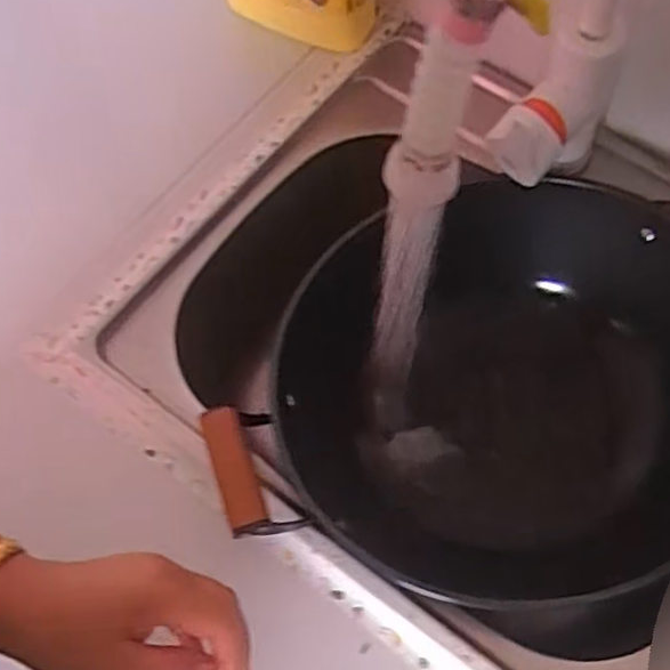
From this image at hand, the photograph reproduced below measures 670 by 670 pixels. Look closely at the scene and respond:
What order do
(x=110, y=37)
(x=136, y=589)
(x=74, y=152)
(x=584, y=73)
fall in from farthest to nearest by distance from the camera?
(x=74, y=152), (x=110, y=37), (x=584, y=73), (x=136, y=589)

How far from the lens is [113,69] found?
128.4 cm

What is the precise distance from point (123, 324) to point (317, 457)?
0.186 meters

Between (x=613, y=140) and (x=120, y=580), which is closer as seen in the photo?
(x=120, y=580)

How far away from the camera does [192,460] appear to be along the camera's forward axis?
1.734ft

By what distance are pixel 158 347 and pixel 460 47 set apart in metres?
0.342

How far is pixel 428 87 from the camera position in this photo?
37.2 cm

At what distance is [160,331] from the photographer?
0.595 m

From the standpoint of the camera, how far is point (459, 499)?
1.866 feet

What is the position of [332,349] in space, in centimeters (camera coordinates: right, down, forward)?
(0.0, 1.8, 60.9)

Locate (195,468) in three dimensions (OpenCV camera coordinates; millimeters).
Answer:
(-101, 102, 527)

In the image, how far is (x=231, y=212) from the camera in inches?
23.86

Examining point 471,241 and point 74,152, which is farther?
point 74,152

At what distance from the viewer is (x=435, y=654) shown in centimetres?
44.7

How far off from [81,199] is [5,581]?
1.204 meters

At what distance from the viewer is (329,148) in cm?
66.3

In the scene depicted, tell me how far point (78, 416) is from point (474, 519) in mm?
321

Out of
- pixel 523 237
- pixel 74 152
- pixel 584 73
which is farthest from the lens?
pixel 74 152

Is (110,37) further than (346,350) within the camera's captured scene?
Yes

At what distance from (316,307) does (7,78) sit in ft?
3.438

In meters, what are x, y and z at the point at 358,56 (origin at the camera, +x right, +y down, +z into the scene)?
(0.025, -0.240, 0.696)

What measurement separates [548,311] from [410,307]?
5.85 inches

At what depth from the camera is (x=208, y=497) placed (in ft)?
1.706
